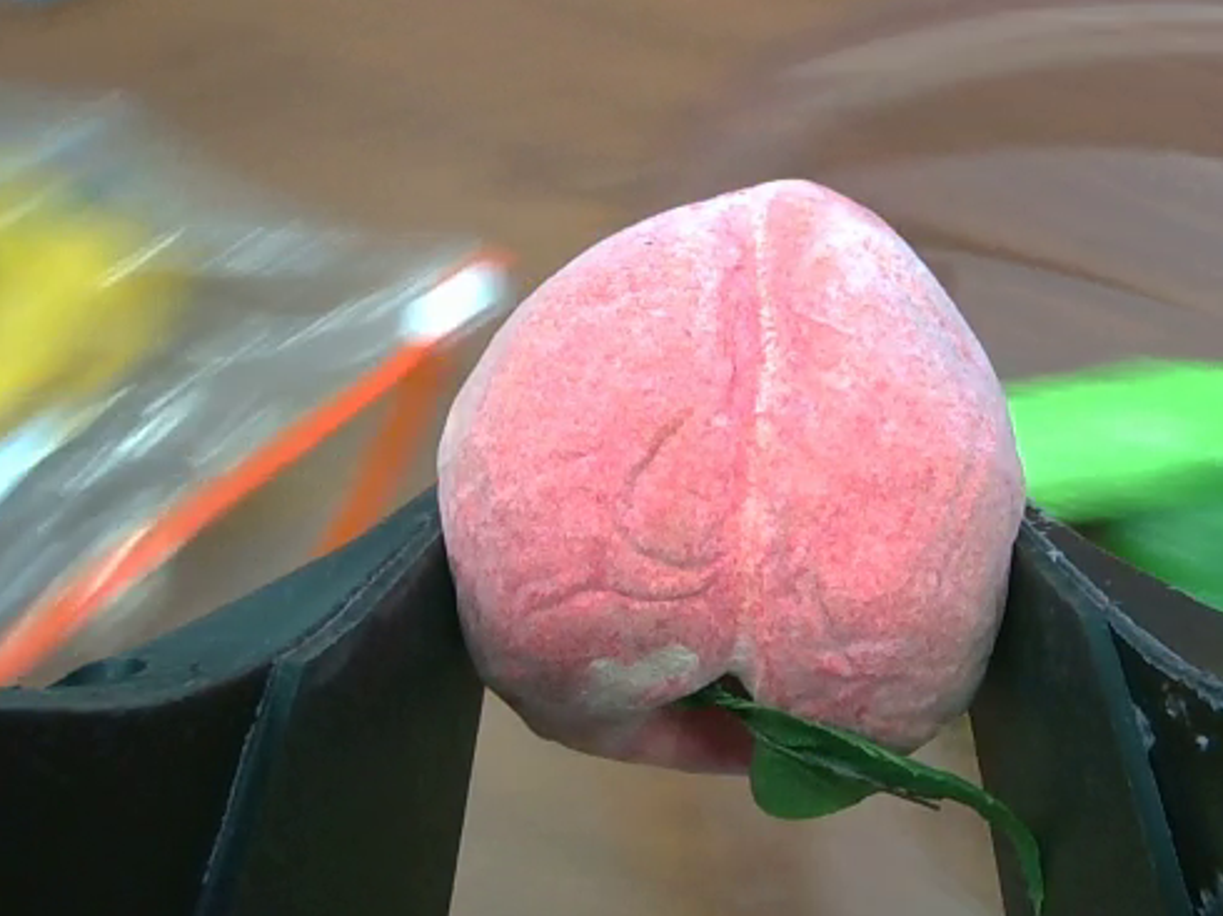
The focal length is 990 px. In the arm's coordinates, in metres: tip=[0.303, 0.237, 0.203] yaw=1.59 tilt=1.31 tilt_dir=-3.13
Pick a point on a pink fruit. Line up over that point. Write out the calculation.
Pink fruit: pixel (730, 450)
Where the gripper would land: (727, 490)
Gap right in the picture ≈ -0.001 m
Gap up in the picture ≈ -0.012 m, after correcting for the viewing angle (in raw pixels, the point is above the landing spot)
Picture right, in the arm's axes = (cos(yaw), sin(yaw)) = (cos(1.59), sin(1.59)) = (-0.019, 1.000)
Picture up, in the arm's axes = (-sin(yaw), cos(yaw)) = (-1.000, -0.019)
Move = gap right × picture right + gap up × picture up = -0.001 × (-0.019, 1.000) + (-0.012) × (-1.000, -0.019) = (0.012, -0.001) m
New position = tip + move = (0.303, 0.237) + (0.012, -0.001) = (0.315, 0.236) m
Length of the move = √(0.012² + (-0.001)²) = 0.012 m
Lined up to begin with (within 0.02 m)? 0.012 < 0.02, so yes
